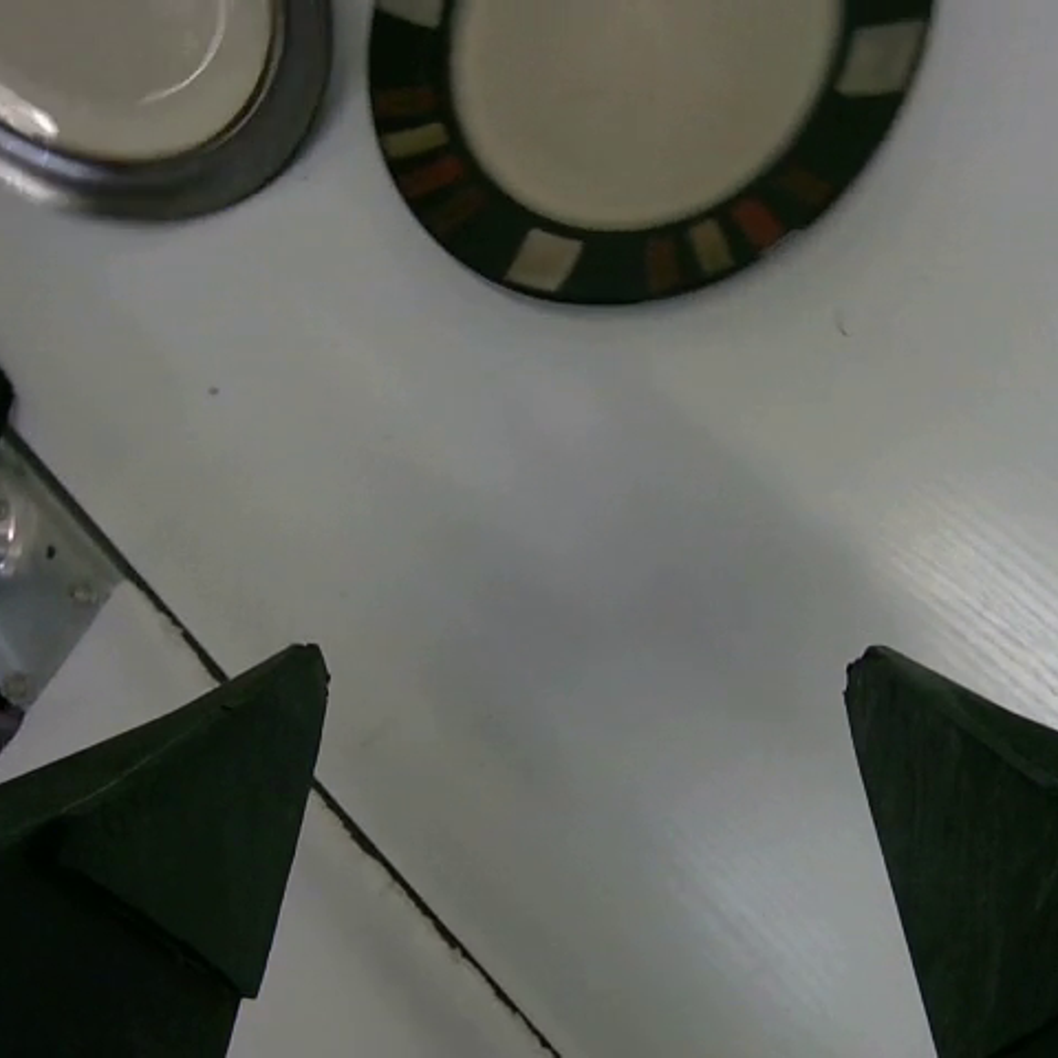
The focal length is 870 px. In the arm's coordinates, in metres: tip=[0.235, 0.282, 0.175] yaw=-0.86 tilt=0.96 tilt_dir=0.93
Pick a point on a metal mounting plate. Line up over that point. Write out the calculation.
Metal mounting plate: pixel (49, 594)
Where the gripper would land: (741, 631)
Gap right in the image ≈ -0.328 m
Gap up in the image ≈ 0.018 m
Image right, in the arm's axes = (cos(yaw), sin(yaw)) = (cos(-0.86), sin(-0.86)) = (0.652, -0.758)
Image up, in the arm's axes = (-sin(yaw), cos(yaw)) = (0.758, 0.652)
Move = gap right * image right + gap up * image up = -0.328 * (0.652, -0.758) + 0.018 * (0.758, 0.652) = (-0.200, 0.260) m
Target = tip + move = (0.235, 0.282) + (-0.200, 0.260) = (0.035, 0.542) m
Distance to move = sqrt((-0.200)^2 + 0.260^2) = 0.328 m
Lined up to begin with (within 0.02 m)? 0.328 >= 0.02, so no
